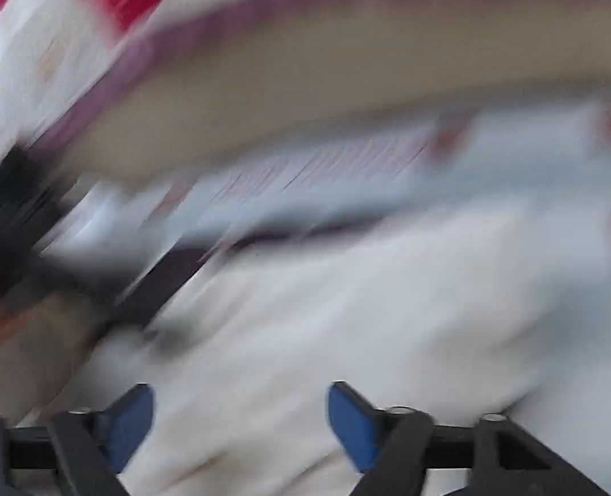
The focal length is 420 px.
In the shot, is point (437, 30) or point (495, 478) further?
point (437, 30)

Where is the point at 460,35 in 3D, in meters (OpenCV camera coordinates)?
(0.176, -0.232, 0.395)

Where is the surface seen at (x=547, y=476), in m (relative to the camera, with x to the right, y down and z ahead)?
(0.048, 0.040, 0.062)

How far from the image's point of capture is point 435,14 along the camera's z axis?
38.5 cm

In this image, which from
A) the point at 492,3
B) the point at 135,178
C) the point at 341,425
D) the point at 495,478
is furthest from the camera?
the point at 135,178

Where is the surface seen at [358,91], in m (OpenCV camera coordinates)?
(0.071, -0.195, 0.500)

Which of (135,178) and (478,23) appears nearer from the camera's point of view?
(478,23)

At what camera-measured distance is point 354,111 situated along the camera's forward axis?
52.4 cm

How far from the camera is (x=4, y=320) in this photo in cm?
26.7

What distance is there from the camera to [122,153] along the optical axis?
2.348 ft

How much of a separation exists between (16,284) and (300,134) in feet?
1.31

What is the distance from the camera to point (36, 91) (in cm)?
64.4

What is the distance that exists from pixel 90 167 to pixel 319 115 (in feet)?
1.69

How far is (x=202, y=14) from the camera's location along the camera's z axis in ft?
1.48

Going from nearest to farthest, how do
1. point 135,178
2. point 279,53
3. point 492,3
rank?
point 492,3, point 279,53, point 135,178

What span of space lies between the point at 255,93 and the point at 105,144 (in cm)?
34.3

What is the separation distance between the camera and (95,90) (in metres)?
0.61

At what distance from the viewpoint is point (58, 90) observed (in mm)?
627

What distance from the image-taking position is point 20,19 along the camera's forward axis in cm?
51.4

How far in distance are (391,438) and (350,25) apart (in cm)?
45.6

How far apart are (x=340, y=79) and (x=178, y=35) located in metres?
0.22

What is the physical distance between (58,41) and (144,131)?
0.730 ft

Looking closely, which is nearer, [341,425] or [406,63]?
[341,425]
